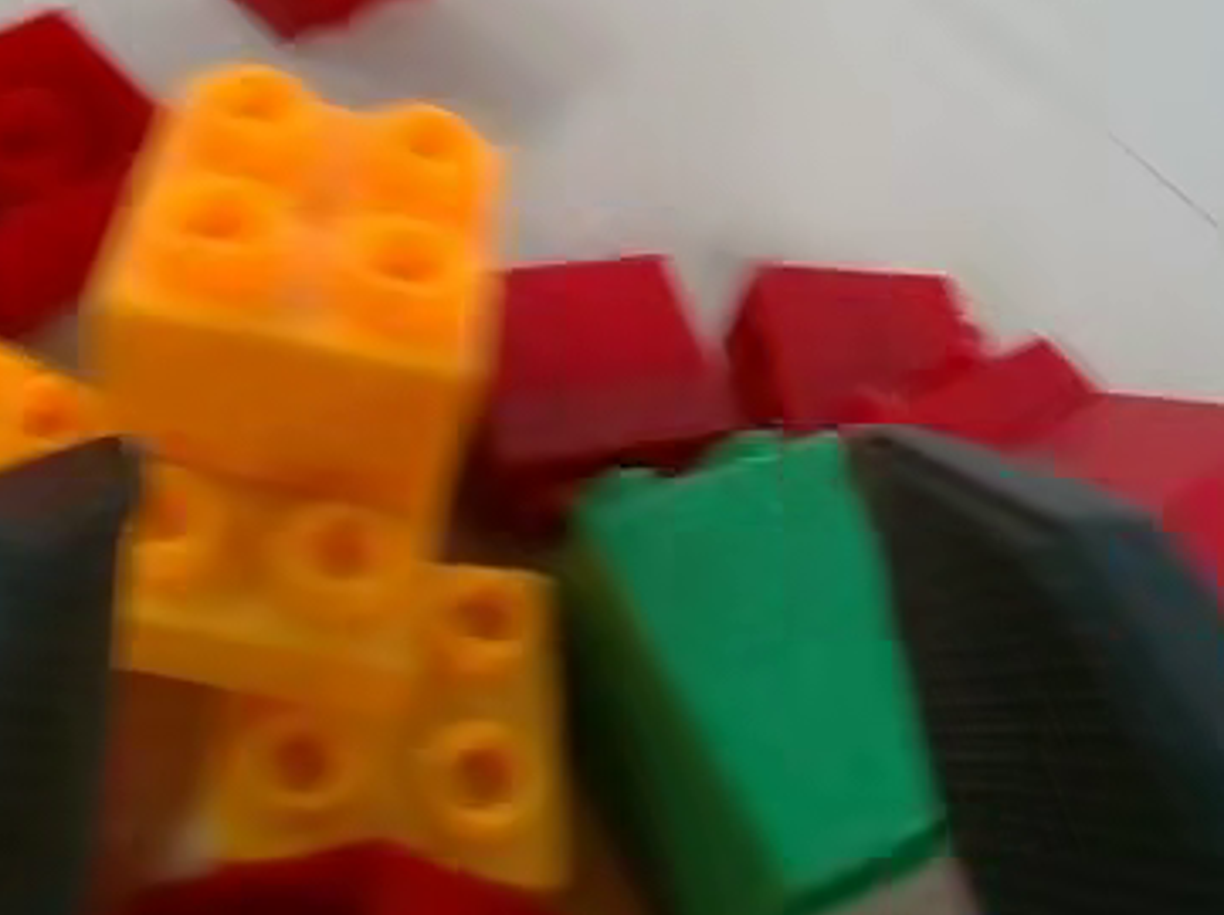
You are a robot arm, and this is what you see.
Estimate the width of the yellow brick at [289, 310]: is it above 8 cm?
[A] No [B] Yes
[A]
To get to the yellow brick at [289, 310], what vertical direction in the photo does the green block at [747, 740] need to move in?
[A] up [B] down
[A]
The yellow brick at [289, 310] is where the green block at [747, 740] has to end up. Which way does it move, left or right?
[A] left [B] right
[A]
